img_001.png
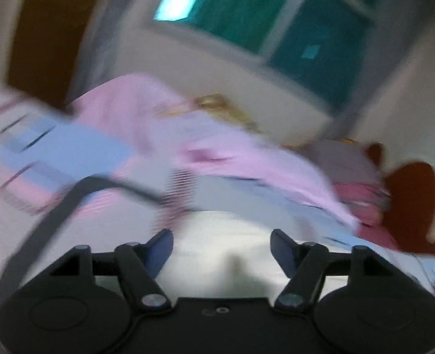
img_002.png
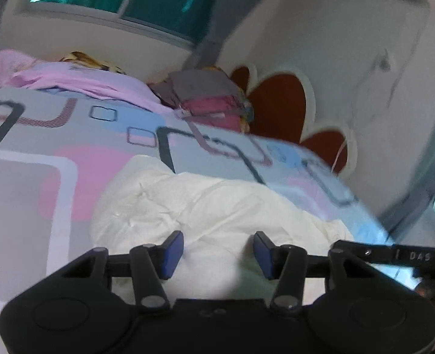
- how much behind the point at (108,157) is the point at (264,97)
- about 1236mm
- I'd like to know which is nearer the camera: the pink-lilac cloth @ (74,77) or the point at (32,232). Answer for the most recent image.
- the point at (32,232)
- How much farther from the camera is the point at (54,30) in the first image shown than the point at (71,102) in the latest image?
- 684mm
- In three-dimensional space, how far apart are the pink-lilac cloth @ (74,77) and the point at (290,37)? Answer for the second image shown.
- about 1599mm
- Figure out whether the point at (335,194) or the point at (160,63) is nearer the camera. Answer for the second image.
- the point at (335,194)
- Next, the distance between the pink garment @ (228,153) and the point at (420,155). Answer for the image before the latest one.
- about 1494mm
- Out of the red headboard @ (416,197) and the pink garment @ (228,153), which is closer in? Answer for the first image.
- the pink garment
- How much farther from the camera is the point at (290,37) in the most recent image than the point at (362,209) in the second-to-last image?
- 310mm
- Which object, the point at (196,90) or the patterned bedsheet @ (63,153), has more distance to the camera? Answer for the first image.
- the point at (196,90)
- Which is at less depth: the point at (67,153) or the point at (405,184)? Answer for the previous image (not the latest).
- the point at (67,153)
